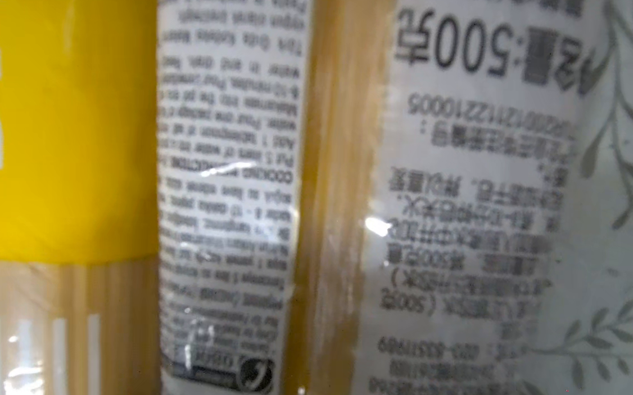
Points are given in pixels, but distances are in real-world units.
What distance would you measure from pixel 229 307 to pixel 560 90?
70mm

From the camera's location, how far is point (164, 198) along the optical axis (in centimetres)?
7.7

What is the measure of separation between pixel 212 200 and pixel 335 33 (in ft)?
0.115

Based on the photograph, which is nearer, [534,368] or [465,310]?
[465,310]

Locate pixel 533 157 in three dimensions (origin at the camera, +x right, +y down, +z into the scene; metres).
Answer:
(0.038, -0.006, 0.062)

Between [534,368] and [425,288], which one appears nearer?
[425,288]

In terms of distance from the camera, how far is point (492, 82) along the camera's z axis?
2.38 inches

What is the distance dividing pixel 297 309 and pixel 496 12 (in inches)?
2.28

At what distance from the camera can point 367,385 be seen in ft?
0.216

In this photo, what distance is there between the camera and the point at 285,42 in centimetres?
6.7

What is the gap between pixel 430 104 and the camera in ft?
0.201

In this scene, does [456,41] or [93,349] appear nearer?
[456,41]

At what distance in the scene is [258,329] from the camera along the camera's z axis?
0.072 m

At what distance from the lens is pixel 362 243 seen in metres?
0.065

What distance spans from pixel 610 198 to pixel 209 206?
0.284 ft

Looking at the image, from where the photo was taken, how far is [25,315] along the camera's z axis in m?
0.080

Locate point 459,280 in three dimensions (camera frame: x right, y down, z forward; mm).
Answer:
(25, 14, 63)

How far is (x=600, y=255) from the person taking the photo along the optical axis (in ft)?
0.261

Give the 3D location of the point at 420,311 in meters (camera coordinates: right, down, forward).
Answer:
(0.019, 0.019, 0.064)

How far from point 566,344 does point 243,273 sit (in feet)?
0.254
